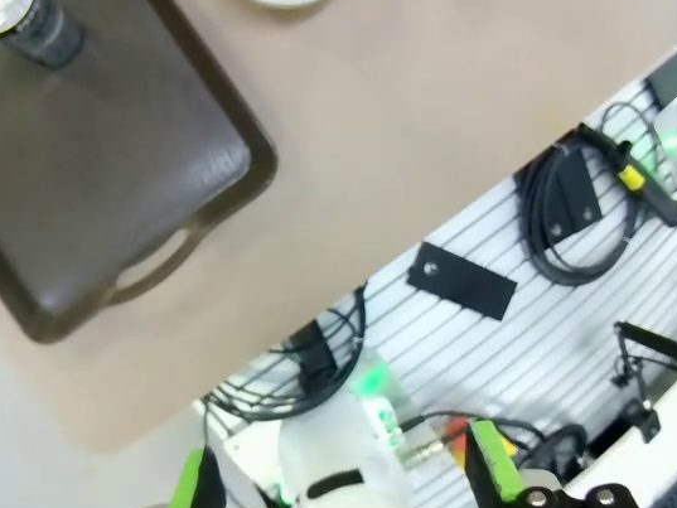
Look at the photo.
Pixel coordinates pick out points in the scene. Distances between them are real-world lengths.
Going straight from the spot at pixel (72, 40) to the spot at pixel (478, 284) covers 530 mm.
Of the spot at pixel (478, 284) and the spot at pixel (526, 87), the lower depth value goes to the spot at pixel (526, 87).
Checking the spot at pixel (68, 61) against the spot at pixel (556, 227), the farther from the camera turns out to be the spot at pixel (556, 227).
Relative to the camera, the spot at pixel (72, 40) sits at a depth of 316 mm.
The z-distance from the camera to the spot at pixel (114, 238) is 357 mm.
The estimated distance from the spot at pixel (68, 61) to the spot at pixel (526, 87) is 449 mm.
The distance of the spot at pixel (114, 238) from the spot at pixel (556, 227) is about 527 mm.
